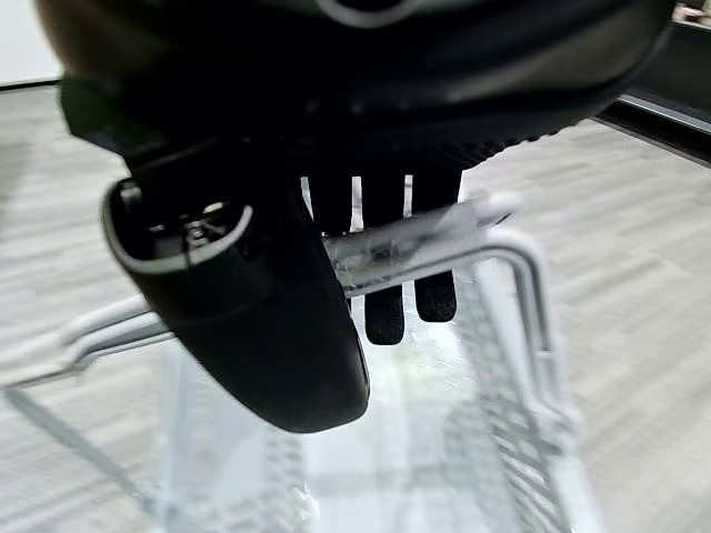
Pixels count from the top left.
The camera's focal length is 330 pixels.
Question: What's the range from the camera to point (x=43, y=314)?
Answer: 84.6 centimetres

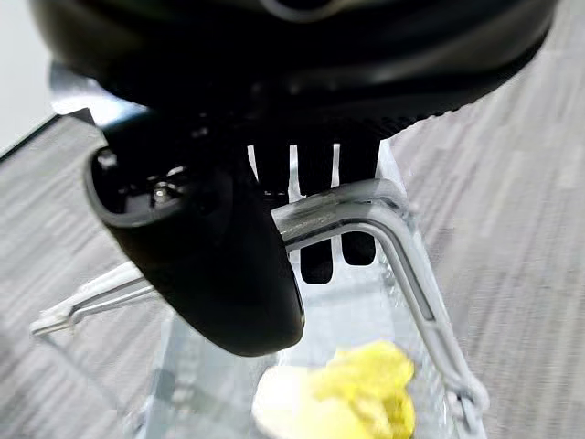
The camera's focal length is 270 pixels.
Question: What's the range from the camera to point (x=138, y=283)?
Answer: 14.3 centimetres

